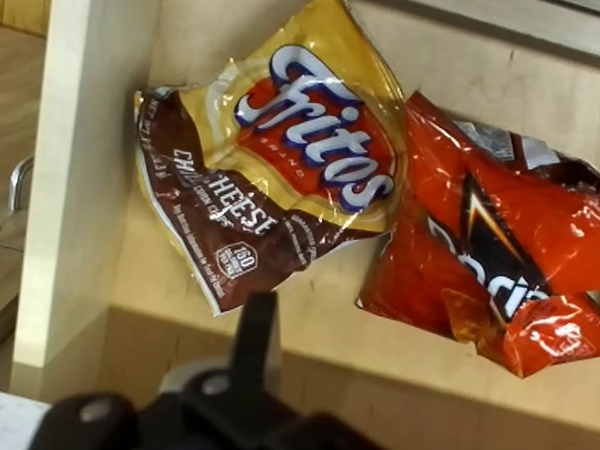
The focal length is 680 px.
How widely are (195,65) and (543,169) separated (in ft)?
0.532

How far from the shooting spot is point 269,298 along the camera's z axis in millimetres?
150

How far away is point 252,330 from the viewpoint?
5.41 inches

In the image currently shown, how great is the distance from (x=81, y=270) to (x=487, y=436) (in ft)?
0.752

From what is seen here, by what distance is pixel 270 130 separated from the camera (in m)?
0.296

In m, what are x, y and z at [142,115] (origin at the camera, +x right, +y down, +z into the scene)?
(-0.069, -0.048, 0.308)

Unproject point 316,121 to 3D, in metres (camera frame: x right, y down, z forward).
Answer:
(0.007, -0.044, 0.297)

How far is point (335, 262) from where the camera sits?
0.345 meters

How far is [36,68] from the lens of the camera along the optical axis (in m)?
0.802

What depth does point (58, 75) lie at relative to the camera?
25.4 centimetres

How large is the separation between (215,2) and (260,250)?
11.3 centimetres

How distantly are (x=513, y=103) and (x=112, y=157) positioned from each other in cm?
18.5

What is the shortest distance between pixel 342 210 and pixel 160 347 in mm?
129

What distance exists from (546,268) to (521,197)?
1.18 inches

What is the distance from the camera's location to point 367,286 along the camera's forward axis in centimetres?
34.3

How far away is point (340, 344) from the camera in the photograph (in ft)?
1.183

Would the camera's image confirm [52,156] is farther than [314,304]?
No

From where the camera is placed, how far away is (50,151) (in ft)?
0.862

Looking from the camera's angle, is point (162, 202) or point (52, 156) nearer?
point (52, 156)

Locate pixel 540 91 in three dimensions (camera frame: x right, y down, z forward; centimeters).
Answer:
(11.2, -6.2, 31.6)

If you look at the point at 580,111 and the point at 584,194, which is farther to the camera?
the point at 580,111
